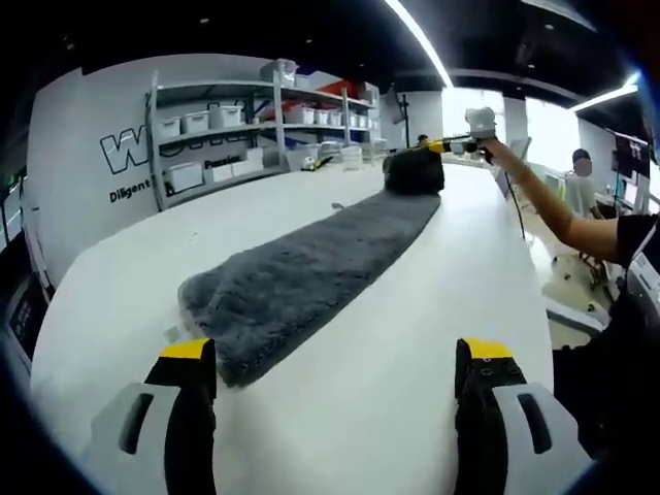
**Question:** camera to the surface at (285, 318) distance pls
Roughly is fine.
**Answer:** 0.17 meters

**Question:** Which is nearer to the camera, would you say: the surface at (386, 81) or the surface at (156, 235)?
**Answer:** The surface at (156, 235)

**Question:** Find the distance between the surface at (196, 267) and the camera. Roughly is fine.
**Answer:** 0.28 meters

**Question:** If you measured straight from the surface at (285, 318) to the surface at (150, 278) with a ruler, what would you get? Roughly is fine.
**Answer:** 0.26 meters

